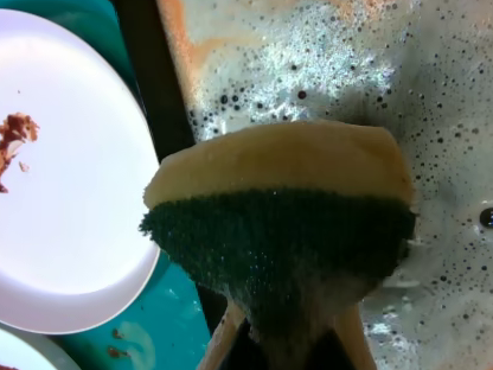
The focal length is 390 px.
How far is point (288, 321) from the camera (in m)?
0.072
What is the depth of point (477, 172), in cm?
17.7
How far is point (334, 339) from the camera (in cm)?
7.4
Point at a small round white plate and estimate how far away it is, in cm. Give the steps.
Location: (39, 250)
Opposite edges: (33, 16), (33, 331)
Apparent size = 331 - 16 = 315 px
Physical size ≈ 18.8 cm
Depth = focal length · physical size / apparent size = 390 · 18.8 / 315 = 23.3 cm
